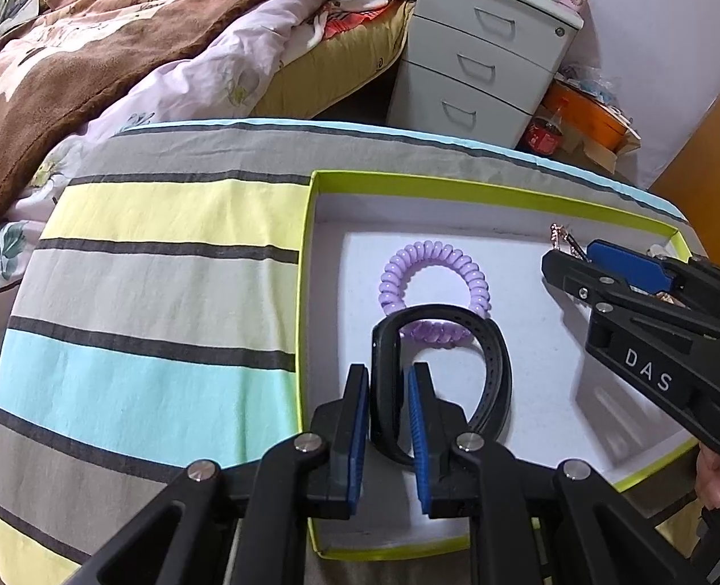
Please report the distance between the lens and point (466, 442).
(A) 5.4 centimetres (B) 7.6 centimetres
B
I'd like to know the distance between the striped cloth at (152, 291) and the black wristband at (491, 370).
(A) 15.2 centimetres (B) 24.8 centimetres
A
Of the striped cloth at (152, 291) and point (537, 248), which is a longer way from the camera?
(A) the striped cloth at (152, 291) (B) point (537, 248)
B
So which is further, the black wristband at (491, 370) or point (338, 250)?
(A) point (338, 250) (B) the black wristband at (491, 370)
A
